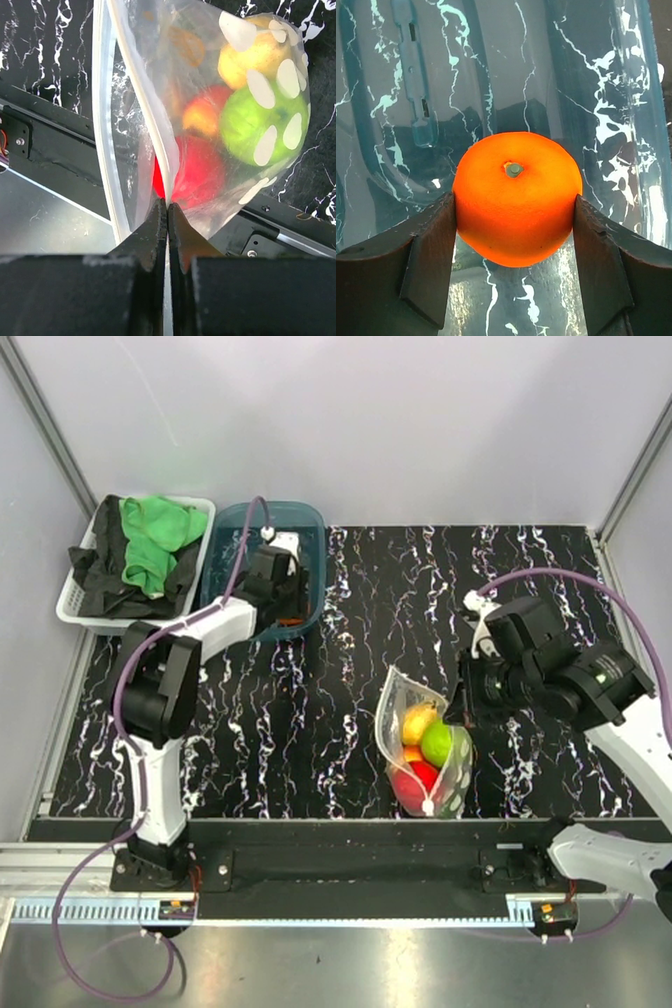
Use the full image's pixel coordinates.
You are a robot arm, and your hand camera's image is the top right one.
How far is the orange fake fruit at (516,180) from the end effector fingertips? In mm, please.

20 millimeters

